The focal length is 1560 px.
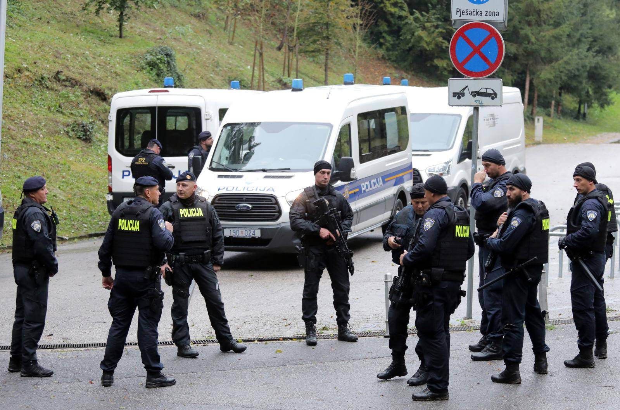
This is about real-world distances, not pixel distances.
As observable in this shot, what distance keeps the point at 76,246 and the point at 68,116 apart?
542 inches

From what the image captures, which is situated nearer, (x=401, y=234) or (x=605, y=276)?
(x=401, y=234)

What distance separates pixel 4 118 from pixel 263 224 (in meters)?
16.2

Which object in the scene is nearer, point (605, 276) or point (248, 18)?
point (605, 276)

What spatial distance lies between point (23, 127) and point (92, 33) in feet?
48.0

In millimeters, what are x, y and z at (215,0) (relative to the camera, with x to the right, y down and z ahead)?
(-3990, -8634, 65812)

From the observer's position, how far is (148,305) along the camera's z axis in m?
12.8

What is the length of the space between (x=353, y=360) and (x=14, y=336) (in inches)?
121

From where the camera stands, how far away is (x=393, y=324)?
41.5 ft

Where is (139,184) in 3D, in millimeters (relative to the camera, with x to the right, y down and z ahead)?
(-1422, -175, 13039)

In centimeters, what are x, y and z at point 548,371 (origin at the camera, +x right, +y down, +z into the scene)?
(204, 142, 1330)

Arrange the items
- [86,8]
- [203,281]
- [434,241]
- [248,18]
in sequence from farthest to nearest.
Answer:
[248,18] → [86,8] → [203,281] → [434,241]

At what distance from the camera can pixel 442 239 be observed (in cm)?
1196

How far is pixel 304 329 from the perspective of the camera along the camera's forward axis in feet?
54.9

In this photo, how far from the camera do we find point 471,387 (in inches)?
496

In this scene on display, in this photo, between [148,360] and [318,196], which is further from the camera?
[318,196]

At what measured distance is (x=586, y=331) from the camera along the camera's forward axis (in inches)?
526

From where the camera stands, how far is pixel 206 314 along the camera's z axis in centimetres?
1803

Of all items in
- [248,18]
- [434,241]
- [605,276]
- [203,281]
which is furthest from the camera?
[248,18]

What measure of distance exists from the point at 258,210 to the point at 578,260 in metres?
8.74

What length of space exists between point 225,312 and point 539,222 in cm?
642

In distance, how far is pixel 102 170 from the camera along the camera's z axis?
121 feet

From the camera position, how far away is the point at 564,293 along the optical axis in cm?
1934
